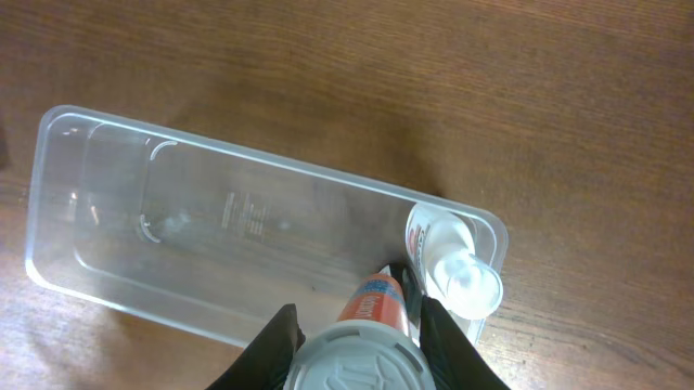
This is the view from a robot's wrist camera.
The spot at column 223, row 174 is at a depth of 0.333 metres.
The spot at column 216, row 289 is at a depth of 0.347 metres.
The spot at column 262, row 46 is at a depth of 0.317 metres.
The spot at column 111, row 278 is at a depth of 0.278 metres.
